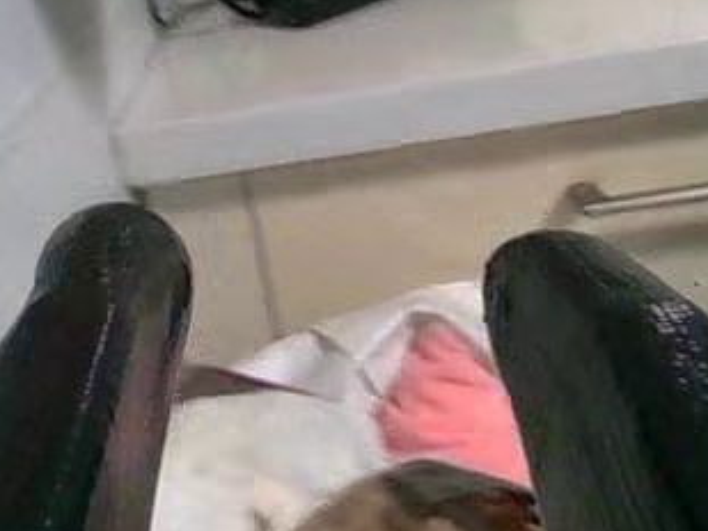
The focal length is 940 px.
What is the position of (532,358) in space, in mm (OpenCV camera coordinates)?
(18, 9, 97)

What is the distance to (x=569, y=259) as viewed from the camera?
0.095 m

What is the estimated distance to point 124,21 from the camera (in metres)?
0.521

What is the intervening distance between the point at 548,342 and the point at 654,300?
0.043 feet

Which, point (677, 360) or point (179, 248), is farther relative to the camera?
point (179, 248)

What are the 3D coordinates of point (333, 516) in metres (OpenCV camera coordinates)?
(-0.008, 0.091, 0.344)

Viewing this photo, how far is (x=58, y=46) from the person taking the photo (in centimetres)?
38.9

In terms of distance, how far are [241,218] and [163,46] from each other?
17.2cm

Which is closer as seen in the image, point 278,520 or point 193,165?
point 278,520

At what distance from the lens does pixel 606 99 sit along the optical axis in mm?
487

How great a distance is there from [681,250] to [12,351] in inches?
20.27

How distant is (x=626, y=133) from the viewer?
507 millimetres

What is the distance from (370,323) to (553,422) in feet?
1.261

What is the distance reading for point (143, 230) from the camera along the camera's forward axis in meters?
0.095

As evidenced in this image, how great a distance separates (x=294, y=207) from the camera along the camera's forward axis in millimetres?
512

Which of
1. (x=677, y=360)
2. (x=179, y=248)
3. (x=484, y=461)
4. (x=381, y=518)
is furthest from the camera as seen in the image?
(x=484, y=461)

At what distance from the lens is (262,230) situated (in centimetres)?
51.7

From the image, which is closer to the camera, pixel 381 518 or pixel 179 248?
pixel 179 248

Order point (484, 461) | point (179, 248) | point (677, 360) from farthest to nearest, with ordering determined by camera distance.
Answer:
point (484, 461) → point (179, 248) → point (677, 360)

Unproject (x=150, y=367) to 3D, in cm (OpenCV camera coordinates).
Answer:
(-1.8, 0.9, 8.3)

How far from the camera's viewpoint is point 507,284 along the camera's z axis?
106 millimetres

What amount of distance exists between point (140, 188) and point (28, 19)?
0.507ft
